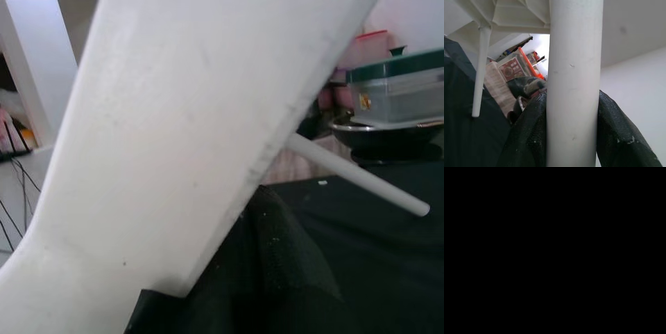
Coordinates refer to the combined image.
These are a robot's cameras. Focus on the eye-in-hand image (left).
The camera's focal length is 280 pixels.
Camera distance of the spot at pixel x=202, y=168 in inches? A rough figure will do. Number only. 3
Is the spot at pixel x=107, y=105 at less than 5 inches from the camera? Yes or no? Yes
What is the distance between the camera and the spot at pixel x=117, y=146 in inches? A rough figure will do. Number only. 3
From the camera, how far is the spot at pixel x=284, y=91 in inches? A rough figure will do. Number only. 3
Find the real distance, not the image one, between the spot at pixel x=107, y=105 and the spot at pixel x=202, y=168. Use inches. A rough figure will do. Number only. 1
